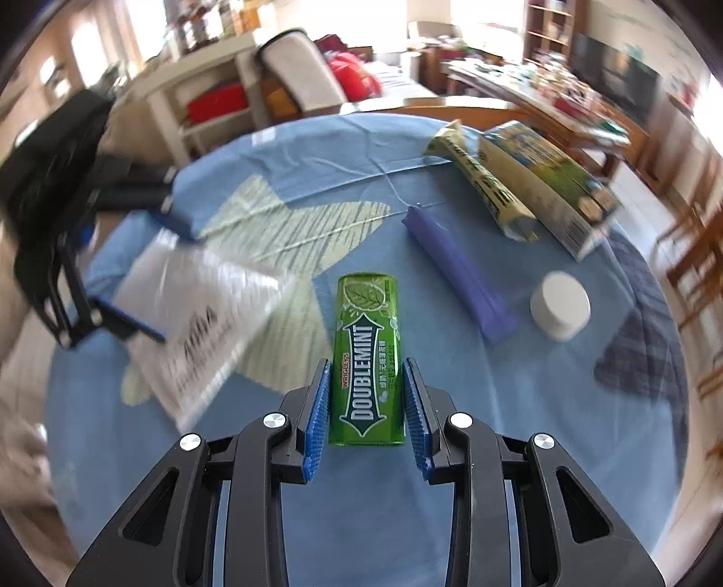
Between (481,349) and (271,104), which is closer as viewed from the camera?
(481,349)

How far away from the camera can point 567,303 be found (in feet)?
0.39

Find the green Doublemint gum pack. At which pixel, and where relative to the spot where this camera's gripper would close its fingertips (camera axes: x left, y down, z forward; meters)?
(367, 356), offset (-0.001, -0.015, -0.020)

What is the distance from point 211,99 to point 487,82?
1818 mm

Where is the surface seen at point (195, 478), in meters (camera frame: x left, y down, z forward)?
(0.041, 0.043, 0.049)

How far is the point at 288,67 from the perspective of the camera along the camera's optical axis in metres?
0.58

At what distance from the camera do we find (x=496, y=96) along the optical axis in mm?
1404

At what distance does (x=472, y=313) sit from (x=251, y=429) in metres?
0.12

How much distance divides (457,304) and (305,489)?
118mm

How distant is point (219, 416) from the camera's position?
0.391 ft

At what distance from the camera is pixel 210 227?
19.5cm

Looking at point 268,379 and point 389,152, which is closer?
point 268,379

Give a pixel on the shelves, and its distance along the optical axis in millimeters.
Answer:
[218,121], 780 millimeters

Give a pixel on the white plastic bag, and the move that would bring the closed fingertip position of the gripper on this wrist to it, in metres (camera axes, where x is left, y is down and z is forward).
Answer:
[198,324], offset (0.101, -0.023, 0.020)

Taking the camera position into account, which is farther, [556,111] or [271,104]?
[556,111]

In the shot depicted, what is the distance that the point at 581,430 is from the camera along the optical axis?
0.10 m

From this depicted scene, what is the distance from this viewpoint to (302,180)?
213 mm

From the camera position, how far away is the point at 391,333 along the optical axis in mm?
115

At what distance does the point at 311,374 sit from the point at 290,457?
6.5 centimetres

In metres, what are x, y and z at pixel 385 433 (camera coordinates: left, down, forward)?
(-0.008, 0.048, 0.095)
